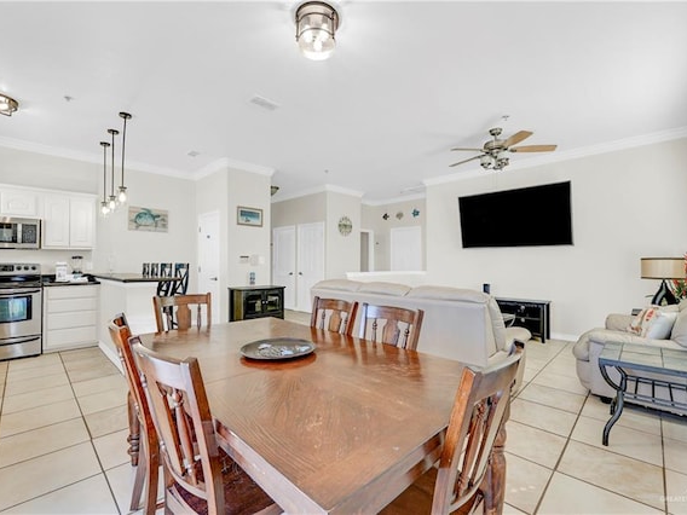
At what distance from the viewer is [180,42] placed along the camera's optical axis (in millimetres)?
2502

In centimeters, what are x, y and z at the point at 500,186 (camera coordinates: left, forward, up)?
(-272, 570, 123)

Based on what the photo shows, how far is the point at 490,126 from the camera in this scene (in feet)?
13.3

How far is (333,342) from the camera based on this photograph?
187cm

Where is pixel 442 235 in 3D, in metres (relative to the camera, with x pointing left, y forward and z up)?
(-1.95, 6.47, 0.44)

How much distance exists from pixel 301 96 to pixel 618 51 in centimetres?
272

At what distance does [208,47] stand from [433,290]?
268cm

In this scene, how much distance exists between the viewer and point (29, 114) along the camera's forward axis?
3.68 metres

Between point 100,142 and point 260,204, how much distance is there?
2326mm

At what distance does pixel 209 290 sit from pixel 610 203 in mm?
6240

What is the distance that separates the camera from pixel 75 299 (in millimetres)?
4351

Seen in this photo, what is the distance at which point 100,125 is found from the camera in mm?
3964

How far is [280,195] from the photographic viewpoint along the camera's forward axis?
26.0ft

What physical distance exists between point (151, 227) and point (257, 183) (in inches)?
75.4

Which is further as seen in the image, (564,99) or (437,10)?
(564,99)

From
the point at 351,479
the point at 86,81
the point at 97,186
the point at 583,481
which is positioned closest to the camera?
the point at 351,479

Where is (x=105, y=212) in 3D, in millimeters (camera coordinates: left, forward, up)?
(2919, 4013, 557)

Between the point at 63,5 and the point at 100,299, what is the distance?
11.6ft

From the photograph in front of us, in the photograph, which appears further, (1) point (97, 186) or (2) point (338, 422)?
(1) point (97, 186)

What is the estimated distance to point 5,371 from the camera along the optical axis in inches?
138

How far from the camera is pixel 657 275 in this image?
3684mm

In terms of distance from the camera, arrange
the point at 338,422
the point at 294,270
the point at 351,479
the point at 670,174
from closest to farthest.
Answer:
1. the point at 351,479
2. the point at 338,422
3. the point at 670,174
4. the point at 294,270

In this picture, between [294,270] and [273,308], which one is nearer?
[273,308]
